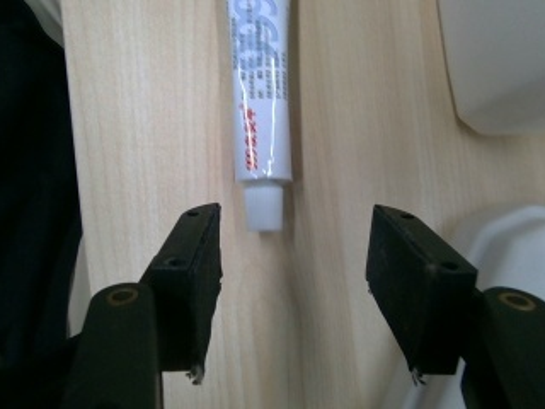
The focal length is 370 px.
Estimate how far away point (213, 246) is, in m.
0.093
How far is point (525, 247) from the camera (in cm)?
12.1
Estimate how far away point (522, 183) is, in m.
0.145
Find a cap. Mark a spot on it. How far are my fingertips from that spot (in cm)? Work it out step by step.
Where the fingertips would meet: at (287, 232), depth ≈ 11.2 cm
Cap: at (264, 208), depth ≈ 13.4 cm
Ahead = object depth - fingertip depth = 13.4 - 11.2 = 2.2 cm
Right of the fingertips ≈ -0.6 cm
Down from the fingertips ≈ -0.7 cm
Total distance = √(ahead² + right² + down²) = √(2.2² + (-0.6)² + (-0.7)²) = 2.4 cm
